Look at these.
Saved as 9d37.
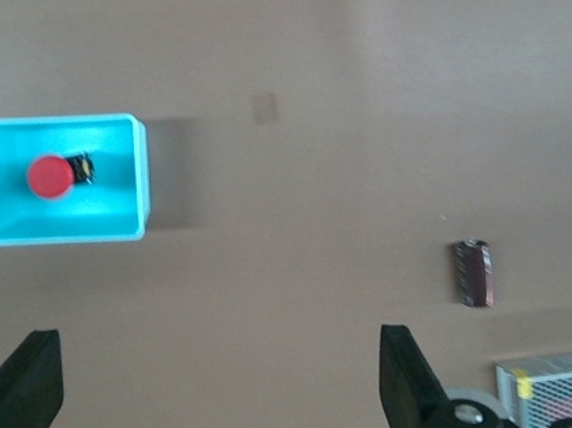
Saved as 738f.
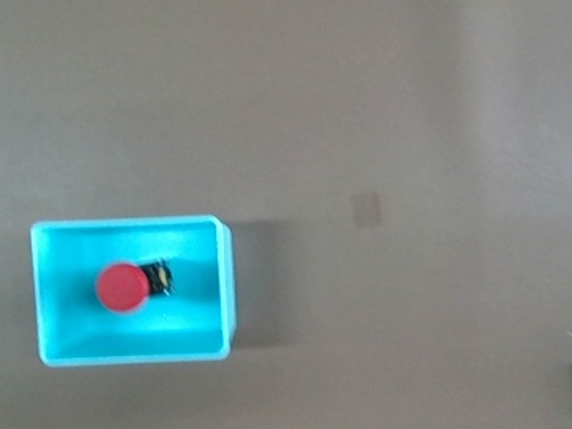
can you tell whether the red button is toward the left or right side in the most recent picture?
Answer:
Left.
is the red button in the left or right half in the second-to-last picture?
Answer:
Left.
